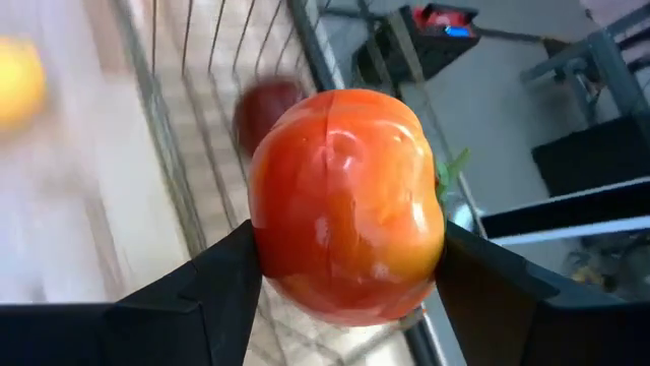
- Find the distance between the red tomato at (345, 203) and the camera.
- Approximately 7.9 cm.
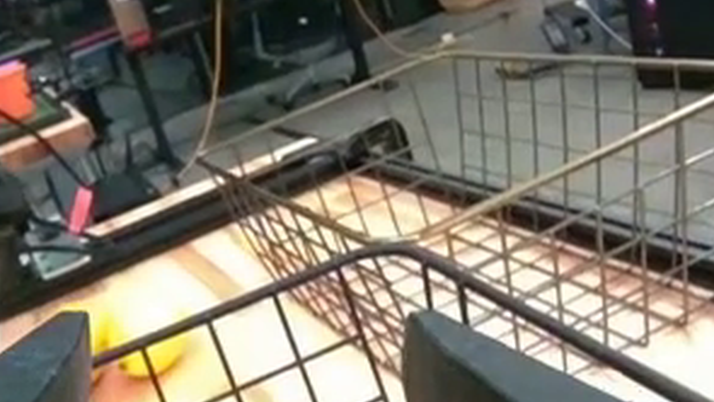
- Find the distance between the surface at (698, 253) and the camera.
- Approximately 47.2 cm.
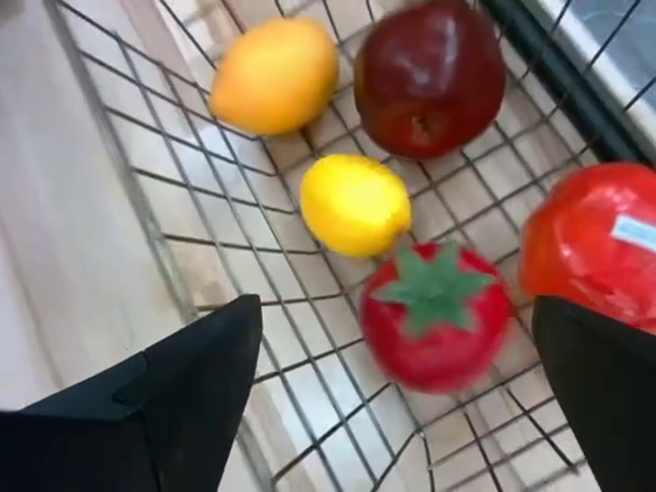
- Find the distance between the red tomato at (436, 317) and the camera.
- Approximately 18.5 cm.
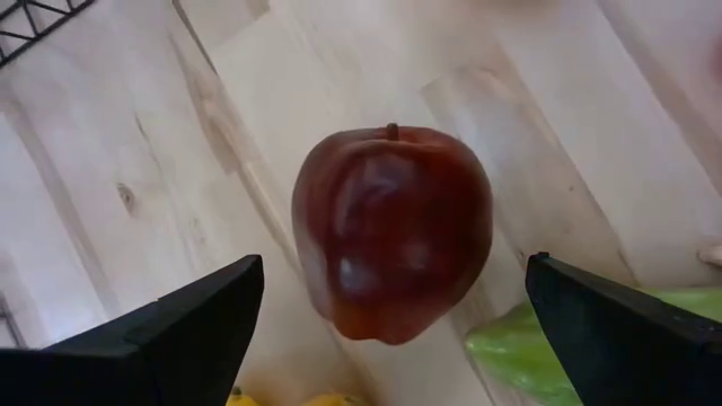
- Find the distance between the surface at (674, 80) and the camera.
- Approximately 15.8 cm.
